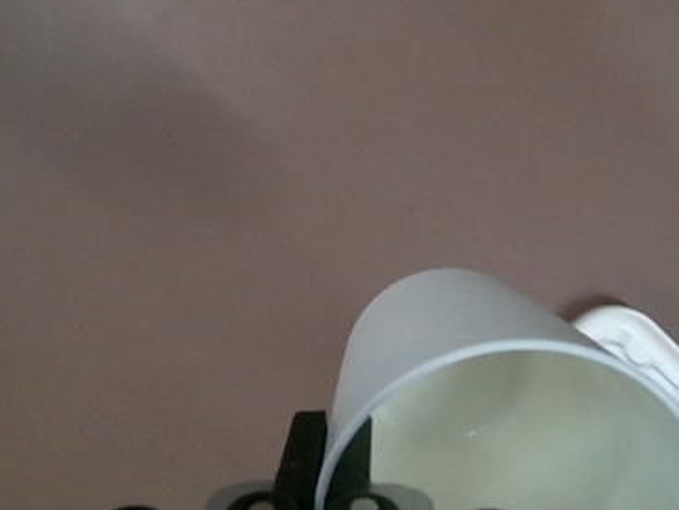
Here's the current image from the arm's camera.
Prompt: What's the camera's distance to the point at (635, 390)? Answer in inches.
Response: Maybe 6.0 inches.

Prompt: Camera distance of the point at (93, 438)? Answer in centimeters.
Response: I'd say 41.9 centimeters.

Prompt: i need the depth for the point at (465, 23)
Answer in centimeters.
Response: I'd say 40.4 centimeters.

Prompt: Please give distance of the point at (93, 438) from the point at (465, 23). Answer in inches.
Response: That's roughly 12.6 inches.

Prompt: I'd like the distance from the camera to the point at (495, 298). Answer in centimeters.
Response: Approximately 15.6 centimeters.

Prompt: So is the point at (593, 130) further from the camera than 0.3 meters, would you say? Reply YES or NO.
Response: YES

